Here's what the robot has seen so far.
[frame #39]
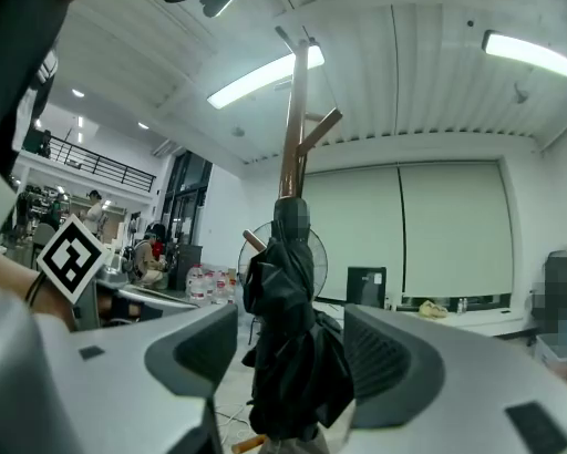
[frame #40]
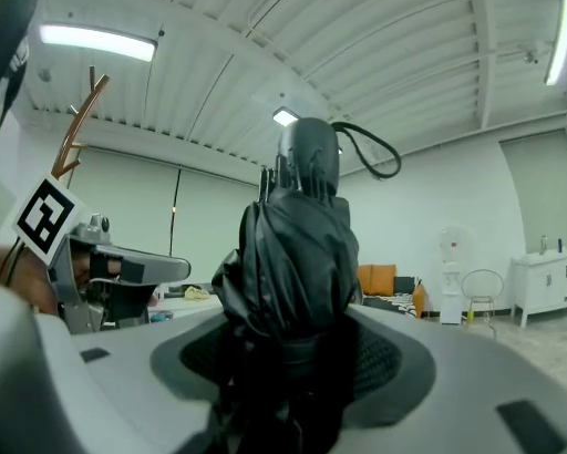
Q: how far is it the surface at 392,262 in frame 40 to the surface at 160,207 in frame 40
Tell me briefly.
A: Best guess: 3.90 m.
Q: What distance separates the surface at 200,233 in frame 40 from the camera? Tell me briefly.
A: The surface at 200,233 in frame 40 sits about 2.70 m away.
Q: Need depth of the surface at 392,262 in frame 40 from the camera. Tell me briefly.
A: 2.48 m.
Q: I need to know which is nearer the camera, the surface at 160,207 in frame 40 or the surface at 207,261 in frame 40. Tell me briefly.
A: It looks like the surface at 160,207 in frame 40 is nearer.
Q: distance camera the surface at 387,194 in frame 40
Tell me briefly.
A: The camera is 2.65 m from the surface at 387,194 in frame 40.
